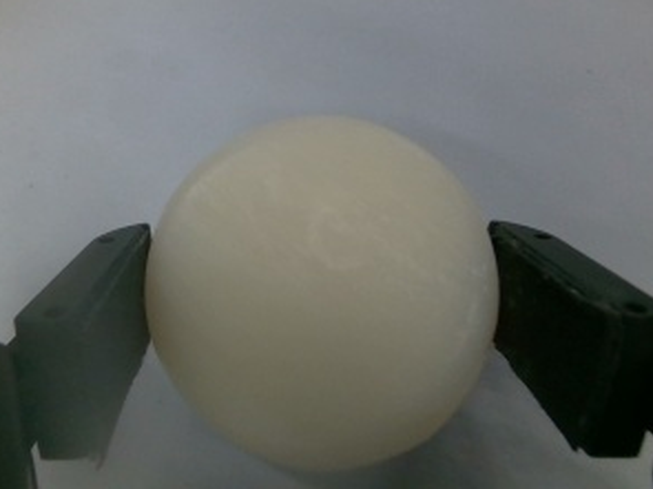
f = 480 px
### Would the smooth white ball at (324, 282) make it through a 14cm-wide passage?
yes

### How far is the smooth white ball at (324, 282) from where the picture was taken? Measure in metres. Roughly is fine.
Approximately 0.07m.

